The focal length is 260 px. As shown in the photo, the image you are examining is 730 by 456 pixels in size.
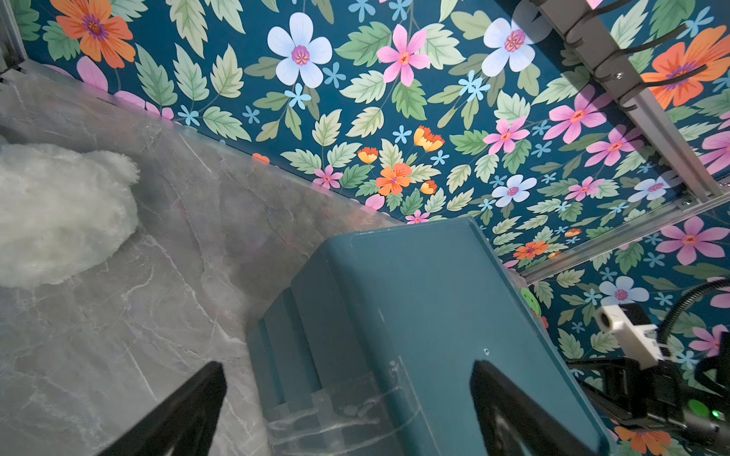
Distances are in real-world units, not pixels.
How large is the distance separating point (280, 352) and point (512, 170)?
0.542m

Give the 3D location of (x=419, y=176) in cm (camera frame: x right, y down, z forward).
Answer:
(13.8, -10.5, 52.8)

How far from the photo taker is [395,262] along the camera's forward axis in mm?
170

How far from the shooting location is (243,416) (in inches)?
10.57

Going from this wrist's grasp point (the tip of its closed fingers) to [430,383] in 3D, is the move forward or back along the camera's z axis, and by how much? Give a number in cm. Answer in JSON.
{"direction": "forward", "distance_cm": 4.1}

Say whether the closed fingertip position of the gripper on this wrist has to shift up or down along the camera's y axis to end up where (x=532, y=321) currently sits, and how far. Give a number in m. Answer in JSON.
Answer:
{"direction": "down", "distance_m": 0.025}

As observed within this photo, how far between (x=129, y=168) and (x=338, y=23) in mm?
301

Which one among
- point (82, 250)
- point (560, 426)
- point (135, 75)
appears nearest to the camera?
point (560, 426)

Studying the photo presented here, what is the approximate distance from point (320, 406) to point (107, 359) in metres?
0.218

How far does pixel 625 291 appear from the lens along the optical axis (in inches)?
24.94

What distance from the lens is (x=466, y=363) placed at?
16.0 cm

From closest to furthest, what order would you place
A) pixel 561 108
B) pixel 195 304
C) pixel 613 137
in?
pixel 195 304 → pixel 561 108 → pixel 613 137

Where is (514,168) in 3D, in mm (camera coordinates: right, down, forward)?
(332, -118, 520)

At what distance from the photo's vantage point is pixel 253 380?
28.9 centimetres

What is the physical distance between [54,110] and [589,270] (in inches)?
44.91

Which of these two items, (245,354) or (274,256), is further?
(274,256)

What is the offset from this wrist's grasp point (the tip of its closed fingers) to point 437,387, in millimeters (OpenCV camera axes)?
(46, 30, 42)

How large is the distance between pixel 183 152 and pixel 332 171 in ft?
0.822

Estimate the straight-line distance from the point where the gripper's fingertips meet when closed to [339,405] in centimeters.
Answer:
7.9

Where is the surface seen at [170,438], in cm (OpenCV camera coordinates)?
(-4.7, 5.1, 6.6)

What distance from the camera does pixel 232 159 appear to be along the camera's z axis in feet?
1.423

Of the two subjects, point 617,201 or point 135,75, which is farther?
point 617,201

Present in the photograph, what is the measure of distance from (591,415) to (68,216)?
430 mm

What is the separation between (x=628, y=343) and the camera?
1.069ft

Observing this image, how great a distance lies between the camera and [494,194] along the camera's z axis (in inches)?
22.44

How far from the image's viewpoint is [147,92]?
0.394 m
